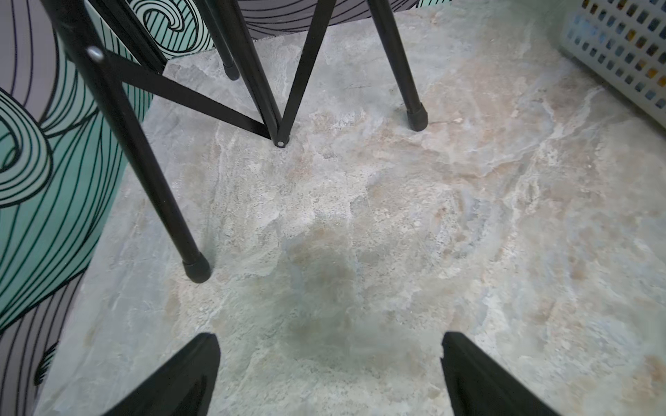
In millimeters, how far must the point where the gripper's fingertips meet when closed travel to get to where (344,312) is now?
86

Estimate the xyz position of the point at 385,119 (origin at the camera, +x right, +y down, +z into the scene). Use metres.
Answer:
(0.062, -0.093, 0.256)

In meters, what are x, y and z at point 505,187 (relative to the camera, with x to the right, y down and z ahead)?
(0.153, -0.018, 0.203)

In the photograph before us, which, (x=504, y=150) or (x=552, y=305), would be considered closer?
(x=552, y=305)

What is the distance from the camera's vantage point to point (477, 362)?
74 mm

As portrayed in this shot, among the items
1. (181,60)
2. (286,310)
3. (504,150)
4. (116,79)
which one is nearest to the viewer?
(116,79)

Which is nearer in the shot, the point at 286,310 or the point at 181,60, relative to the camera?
the point at 286,310

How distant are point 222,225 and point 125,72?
0.428 feet

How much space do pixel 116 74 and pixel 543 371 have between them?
290 mm

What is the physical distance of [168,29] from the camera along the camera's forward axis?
381 millimetres

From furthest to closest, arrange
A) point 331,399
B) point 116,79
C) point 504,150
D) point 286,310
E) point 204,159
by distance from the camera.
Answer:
point 204,159, point 504,150, point 286,310, point 331,399, point 116,79

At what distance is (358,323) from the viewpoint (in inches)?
6.79

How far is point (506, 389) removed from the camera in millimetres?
64

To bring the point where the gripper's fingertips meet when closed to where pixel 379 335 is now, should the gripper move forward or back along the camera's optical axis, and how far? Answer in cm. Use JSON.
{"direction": "forward", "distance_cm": 7.2}

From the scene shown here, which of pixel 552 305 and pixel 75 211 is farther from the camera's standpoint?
pixel 75 211

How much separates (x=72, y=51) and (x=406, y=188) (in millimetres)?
220

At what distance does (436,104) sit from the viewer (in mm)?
254

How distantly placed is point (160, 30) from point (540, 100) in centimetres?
54.3

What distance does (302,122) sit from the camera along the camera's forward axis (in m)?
0.271

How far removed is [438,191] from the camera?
0.690 ft

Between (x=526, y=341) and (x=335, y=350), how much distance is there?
0.422 ft

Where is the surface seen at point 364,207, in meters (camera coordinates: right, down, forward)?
(0.032, -0.002, 0.213)

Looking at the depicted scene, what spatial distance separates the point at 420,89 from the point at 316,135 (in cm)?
13.0

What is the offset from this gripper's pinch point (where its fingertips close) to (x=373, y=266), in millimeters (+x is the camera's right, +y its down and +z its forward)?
(35, -7, 94)

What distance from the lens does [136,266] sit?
0.221 m

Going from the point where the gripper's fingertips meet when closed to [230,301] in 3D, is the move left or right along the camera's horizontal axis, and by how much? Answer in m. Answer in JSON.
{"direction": "left", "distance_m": 0.083}

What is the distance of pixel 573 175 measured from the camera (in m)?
0.199
